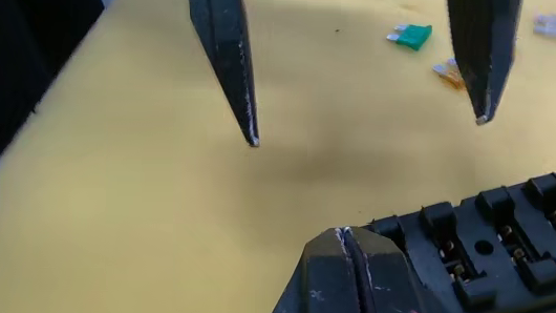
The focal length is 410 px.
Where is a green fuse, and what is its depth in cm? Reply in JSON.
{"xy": [413, 36], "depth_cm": 20.4}
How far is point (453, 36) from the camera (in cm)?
13.6
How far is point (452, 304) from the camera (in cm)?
10.5
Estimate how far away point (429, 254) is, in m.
0.12
